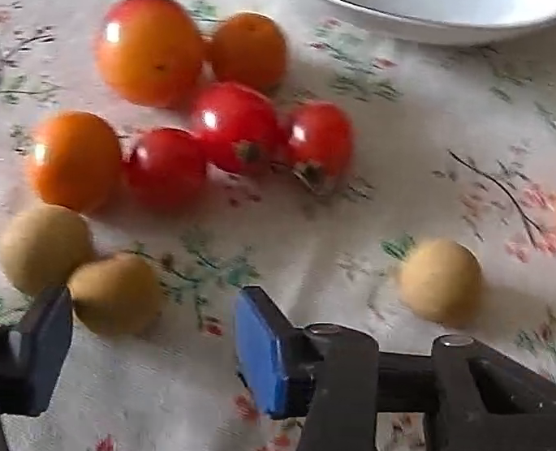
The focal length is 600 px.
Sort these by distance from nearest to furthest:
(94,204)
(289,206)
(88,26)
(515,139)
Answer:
(94,204) < (289,206) < (515,139) < (88,26)

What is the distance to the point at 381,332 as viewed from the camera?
0.187 m

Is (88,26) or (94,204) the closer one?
(94,204)

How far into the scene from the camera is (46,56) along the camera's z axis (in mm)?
246

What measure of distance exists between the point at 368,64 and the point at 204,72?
0.072 m

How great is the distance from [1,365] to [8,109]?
6.74 inches

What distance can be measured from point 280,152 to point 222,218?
3.0 cm

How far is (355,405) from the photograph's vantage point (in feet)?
0.259

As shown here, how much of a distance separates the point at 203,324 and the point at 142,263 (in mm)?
28

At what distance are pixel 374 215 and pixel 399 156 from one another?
30 mm

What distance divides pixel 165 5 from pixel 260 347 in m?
0.149

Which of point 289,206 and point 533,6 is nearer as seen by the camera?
point 289,206

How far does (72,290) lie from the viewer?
16.7 cm

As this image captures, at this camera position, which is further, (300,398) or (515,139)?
(515,139)

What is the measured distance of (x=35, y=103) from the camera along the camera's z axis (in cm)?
23.1

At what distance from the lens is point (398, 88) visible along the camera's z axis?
25.0 centimetres

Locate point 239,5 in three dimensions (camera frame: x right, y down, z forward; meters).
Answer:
(-0.016, -0.104, 0.274)

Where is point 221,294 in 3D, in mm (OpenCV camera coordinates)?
(-17, 22, 191)

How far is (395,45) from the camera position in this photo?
0.871ft

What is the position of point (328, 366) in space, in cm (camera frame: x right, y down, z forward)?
(0.8, 2.1, 8.9)

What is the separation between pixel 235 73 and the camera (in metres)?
0.229

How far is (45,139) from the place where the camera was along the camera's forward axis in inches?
7.35

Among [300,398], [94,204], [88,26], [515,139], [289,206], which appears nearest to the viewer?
[300,398]
